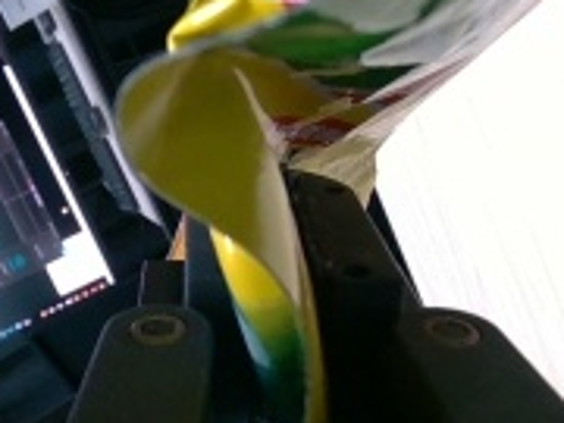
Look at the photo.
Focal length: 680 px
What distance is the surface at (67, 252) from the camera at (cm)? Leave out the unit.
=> 182.2
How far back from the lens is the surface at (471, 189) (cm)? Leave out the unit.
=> 47.0
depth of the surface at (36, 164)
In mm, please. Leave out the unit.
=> 1781
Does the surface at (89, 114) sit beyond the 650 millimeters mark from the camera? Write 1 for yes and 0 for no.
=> 1
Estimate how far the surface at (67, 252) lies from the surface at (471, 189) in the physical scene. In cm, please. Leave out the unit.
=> 153.5
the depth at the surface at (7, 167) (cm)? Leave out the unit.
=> 176.5
